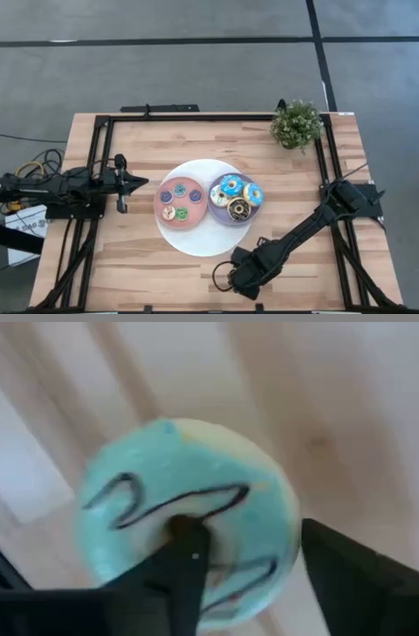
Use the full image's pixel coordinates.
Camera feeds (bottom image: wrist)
Along its own axes, the gripper should go toward the mint-iced donut seen at x=184, y=483 by 23 mm to the left and 26 mm up.
